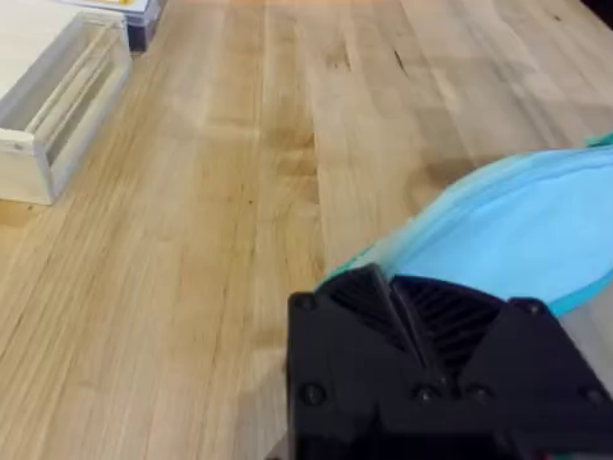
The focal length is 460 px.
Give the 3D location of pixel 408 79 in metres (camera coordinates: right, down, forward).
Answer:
(0.105, -0.156, 0.494)

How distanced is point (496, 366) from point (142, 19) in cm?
43.2

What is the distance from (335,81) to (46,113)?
10.62 inches

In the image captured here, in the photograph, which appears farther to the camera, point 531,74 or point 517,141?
point 531,74

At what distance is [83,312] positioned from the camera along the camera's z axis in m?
0.251

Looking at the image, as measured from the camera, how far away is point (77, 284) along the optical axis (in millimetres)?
262

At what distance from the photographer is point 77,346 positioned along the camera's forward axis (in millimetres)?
237

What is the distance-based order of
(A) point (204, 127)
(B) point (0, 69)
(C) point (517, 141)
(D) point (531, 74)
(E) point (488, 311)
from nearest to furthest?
(E) point (488, 311)
(B) point (0, 69)
(A) point (204, 127)
(C) point (517, 141)
(D) point (531, 74)

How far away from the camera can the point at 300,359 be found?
11.9 cm

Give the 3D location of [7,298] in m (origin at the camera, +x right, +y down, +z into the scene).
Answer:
(-0.166, 0.038, 0.248)

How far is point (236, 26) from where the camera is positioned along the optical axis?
0.516 metres

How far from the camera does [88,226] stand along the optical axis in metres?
0.291

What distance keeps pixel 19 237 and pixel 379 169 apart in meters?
0.264

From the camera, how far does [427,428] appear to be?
0.092 meters

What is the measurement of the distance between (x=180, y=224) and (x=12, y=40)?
18.6 centimetres

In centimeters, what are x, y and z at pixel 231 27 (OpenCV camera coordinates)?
(-8.3, -22.4, 51.3)

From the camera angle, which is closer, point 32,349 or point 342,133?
point 32,349

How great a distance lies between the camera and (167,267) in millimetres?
281

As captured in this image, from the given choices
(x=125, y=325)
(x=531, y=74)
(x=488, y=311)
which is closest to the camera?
(x=488, y=311)

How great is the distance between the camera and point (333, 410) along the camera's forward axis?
106 millimetres

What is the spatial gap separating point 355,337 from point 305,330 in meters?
0.014

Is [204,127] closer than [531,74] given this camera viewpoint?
Yes

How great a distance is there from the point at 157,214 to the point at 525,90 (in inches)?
16.58
